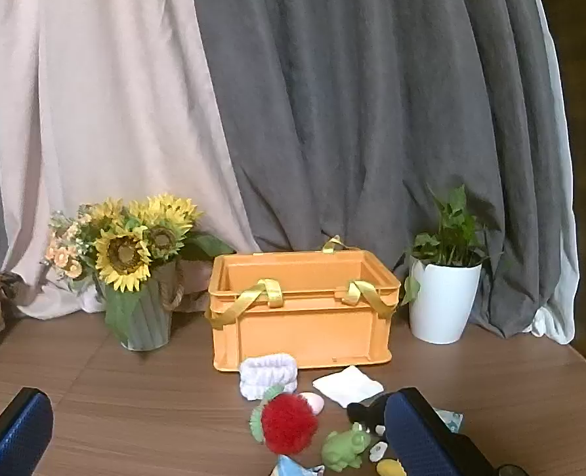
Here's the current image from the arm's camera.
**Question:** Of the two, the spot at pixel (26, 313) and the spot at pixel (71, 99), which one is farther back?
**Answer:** spot at pixel (26, 313)

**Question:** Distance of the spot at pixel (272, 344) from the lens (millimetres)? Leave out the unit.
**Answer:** 606

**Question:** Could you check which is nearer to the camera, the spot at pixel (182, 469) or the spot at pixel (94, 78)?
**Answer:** spot at pixel (182, 469)

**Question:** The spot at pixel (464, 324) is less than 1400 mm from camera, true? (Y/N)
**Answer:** Y.

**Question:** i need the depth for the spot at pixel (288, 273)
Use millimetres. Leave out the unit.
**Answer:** 748

